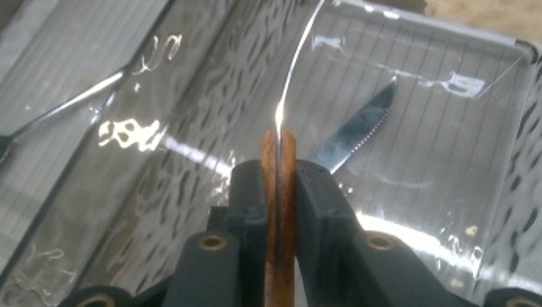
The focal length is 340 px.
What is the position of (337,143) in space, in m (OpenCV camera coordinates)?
(0.038, -0.006, 0.201)

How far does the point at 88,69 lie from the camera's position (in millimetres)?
236

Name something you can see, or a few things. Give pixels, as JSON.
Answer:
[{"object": "held knife", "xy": [279, 115]}]

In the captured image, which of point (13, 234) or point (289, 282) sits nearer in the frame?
point (289, 282)

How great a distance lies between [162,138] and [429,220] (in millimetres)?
144

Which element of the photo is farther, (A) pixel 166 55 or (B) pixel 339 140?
(B) pixel 339 140

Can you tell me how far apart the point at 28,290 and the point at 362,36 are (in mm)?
230

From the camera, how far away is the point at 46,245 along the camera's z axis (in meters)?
0.130

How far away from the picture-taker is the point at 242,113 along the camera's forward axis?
0.687 feet

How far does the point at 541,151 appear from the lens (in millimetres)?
168

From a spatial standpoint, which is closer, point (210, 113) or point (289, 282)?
point (289, 282)

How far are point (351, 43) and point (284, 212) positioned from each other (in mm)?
173

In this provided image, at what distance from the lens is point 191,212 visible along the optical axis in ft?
0.616

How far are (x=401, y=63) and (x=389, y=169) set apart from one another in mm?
71

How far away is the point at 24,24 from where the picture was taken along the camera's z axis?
246 millimetres

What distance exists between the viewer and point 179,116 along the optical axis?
0.141 m

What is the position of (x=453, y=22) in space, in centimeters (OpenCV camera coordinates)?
(11.4, -8.2, 22.4)

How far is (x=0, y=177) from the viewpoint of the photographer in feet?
0.688
